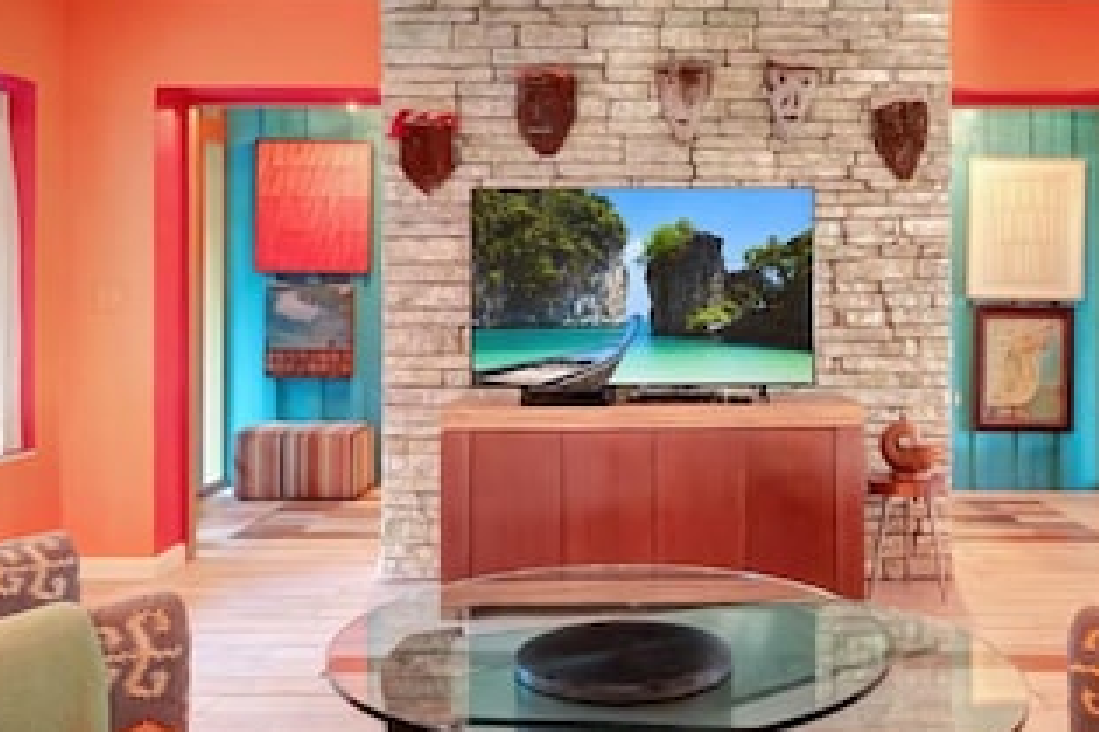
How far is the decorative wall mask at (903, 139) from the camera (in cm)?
461.3
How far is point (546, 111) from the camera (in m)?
4.562
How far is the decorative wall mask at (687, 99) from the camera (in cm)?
459.4
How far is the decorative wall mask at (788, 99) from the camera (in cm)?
461.3
